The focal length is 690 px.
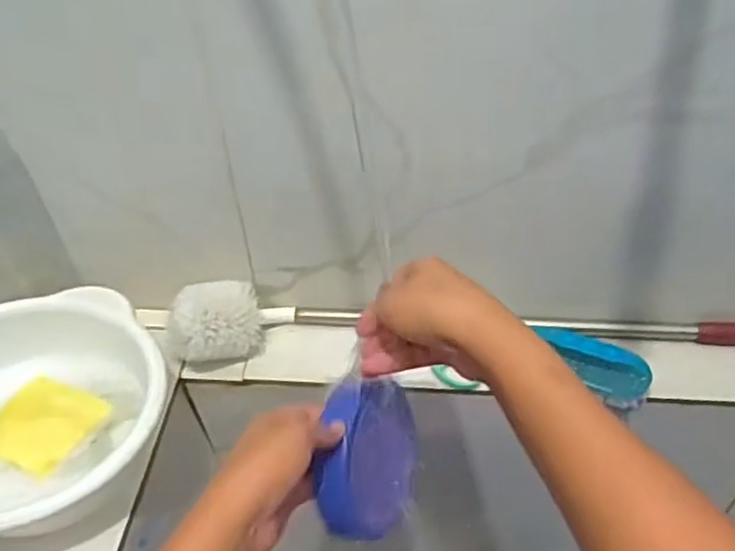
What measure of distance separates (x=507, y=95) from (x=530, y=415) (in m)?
0.277

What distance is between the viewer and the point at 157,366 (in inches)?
21.78

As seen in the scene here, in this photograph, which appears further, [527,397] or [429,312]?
[429,312]

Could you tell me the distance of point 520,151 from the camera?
1.770 ft

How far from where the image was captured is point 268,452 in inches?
15.40

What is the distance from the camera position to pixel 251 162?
1.923 ft

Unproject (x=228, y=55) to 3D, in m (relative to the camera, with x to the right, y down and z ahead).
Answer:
(-0.100, -0.161, 0.530)

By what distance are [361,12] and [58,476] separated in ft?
1.338

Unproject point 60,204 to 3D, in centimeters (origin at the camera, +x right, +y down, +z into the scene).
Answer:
(-26.4, -6.0, 63.5)

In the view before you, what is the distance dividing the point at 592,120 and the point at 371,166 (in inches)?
6.93

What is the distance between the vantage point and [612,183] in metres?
0.551

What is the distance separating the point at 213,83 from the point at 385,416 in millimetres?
285

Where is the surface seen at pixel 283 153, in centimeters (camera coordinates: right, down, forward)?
(-6.5, -9.8, 57.3)

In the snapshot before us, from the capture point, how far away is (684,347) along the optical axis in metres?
0.637

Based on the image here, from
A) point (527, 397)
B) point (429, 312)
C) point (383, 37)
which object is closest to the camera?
point (527, 397)

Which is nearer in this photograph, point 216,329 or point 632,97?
point 632,97

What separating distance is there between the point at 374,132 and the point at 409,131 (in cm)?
2.7

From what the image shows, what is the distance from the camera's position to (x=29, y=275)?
658 millimetres

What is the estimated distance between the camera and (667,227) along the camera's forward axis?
1.922 ft

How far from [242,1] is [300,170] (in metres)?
0.134

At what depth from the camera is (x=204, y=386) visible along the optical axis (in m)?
0.647

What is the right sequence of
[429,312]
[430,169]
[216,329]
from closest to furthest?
[429,312] → [430,169] → [216,329]

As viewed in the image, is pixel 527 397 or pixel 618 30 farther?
pixel 618 30
